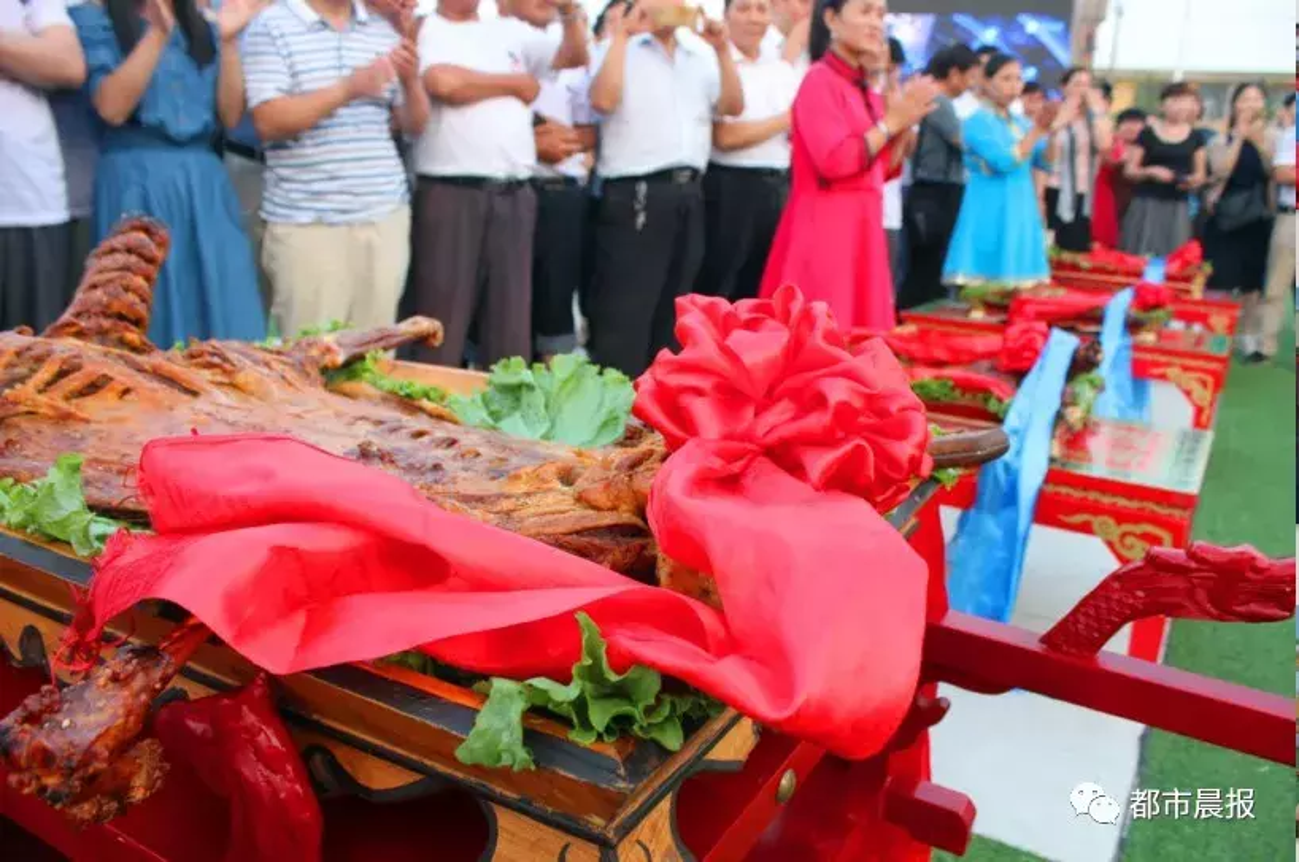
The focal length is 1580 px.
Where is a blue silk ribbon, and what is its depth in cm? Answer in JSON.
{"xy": [1010, 494], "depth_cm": 350.6}
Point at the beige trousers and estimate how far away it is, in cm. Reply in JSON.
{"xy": [337, 272], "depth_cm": 410.7}
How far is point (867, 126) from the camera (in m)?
4.475
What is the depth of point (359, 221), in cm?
409.0
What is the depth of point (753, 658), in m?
2.155
